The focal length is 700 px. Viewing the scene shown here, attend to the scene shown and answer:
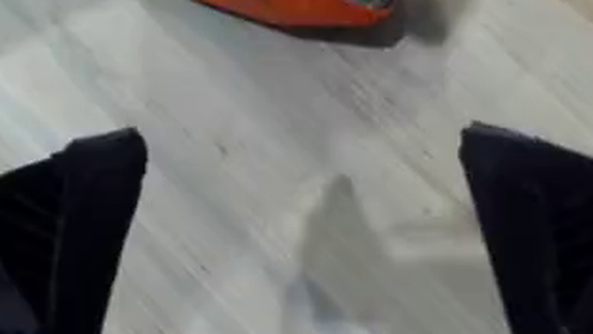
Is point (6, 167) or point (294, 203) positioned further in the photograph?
point (6, 167)

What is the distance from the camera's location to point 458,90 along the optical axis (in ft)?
1.39

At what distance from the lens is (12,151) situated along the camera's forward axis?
1.584 ft

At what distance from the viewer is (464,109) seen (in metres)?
0.42

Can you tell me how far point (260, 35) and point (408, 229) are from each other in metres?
0.15

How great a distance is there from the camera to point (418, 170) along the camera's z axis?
1.404 ft

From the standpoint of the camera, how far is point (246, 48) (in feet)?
1.47

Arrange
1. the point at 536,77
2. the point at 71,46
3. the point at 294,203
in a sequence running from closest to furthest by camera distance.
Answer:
the point at 536,77, the point at 294,203, the point at 71,46

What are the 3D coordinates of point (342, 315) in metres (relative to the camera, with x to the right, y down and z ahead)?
(0.028, 0.090, 0.438)

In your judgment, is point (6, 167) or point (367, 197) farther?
point (6, 167)

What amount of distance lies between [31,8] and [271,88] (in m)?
0.18

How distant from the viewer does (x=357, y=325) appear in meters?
0.44

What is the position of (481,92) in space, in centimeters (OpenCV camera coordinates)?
(11.2, -4.5, 42.0)

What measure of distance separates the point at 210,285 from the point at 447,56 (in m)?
0.21

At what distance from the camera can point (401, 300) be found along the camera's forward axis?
43.1cm

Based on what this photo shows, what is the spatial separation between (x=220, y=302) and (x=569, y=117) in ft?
0.80

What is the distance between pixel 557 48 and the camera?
0.41 metres

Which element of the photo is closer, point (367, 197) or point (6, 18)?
point (367, 197)

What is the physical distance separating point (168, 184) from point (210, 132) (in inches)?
1.72

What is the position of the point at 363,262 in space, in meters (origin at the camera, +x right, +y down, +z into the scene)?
(0.041, 0.058, 0.435)

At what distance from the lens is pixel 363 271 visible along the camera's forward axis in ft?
1.43

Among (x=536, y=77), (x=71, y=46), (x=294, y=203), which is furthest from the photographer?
(x=71, y=46)

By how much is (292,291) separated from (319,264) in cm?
2.4
